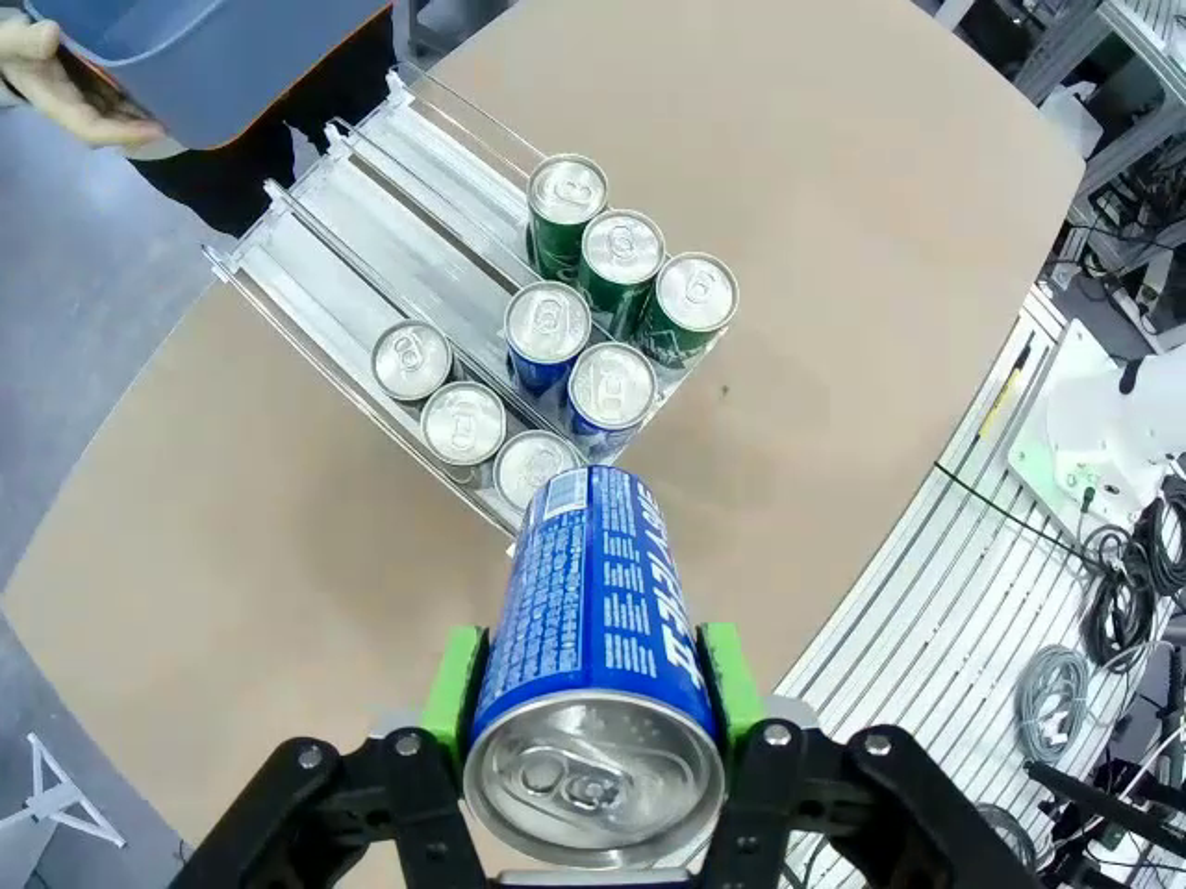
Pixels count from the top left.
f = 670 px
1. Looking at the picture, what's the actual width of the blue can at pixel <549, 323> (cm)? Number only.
4.9
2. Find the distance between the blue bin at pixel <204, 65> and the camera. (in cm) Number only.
24.3
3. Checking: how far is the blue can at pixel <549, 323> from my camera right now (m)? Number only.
0.389
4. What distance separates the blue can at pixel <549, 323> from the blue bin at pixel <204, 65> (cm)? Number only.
24.3
